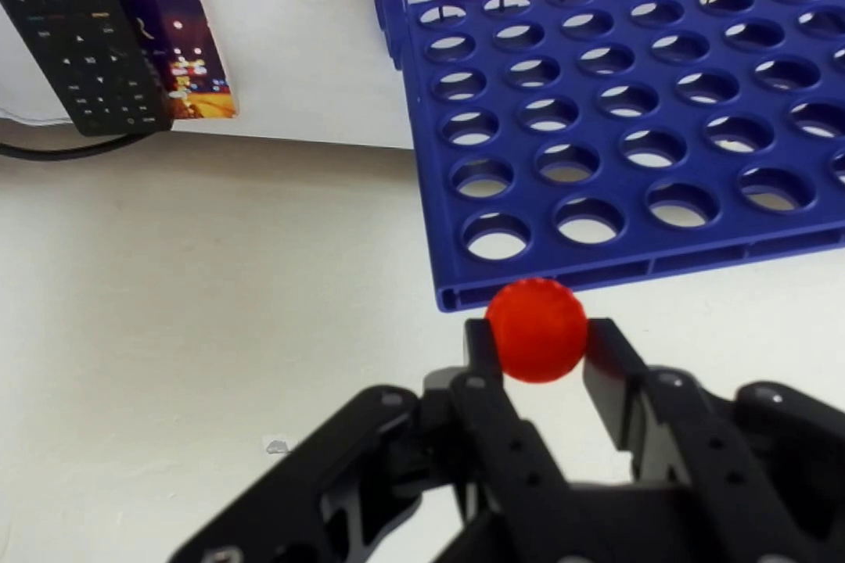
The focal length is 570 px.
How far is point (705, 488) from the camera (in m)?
0.087
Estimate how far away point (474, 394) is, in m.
0.122
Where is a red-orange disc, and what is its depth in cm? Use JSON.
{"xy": [534, 315], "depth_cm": 16.7}
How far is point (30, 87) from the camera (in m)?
0.356
